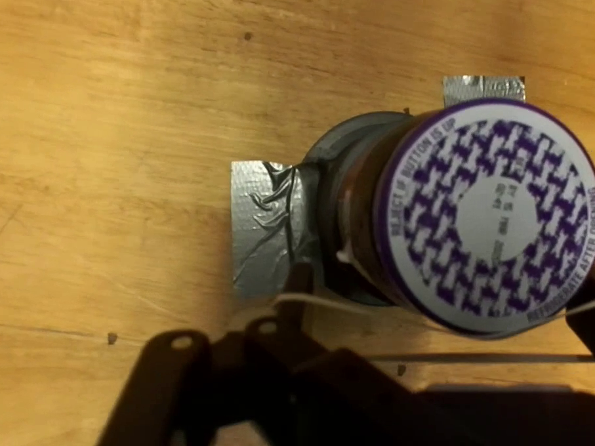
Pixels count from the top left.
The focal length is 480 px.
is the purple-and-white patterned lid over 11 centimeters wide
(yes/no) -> No
